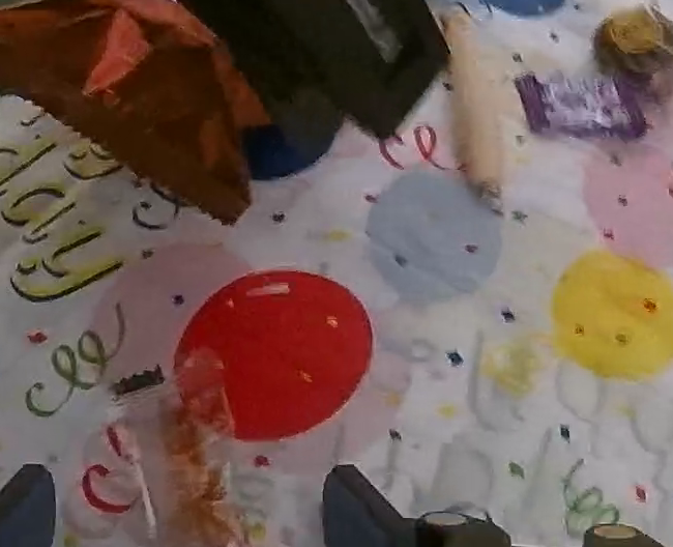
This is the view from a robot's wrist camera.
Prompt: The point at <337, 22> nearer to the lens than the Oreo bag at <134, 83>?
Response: yes

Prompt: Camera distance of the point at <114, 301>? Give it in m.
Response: approx. 0.189 m

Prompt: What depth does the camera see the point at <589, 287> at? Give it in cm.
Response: approx. 20.8 cm

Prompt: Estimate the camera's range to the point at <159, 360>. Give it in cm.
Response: approx. 18.1 cm

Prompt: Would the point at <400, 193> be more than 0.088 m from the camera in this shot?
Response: yes

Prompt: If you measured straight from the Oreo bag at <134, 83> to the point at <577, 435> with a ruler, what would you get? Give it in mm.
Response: approx. 134 mm

